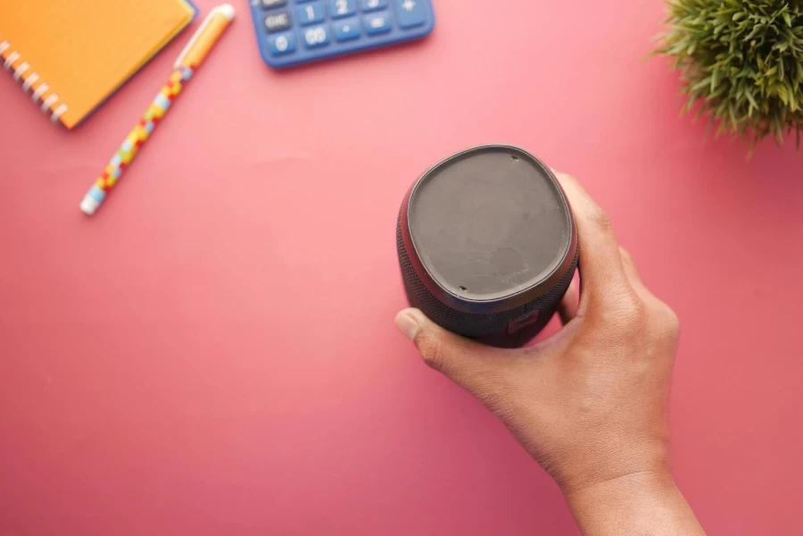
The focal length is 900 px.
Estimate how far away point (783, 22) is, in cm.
44.0
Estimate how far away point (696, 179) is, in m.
0.545
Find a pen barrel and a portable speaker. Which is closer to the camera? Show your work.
Pen barrel: at (136, 140), depth ≈ 53.9 cm
Portable speaker: at (487, 245), depth ≈ 39.3 cm
Compare the depths: 39.3 < 53.9
Answer: portable speaker
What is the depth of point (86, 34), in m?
0.538
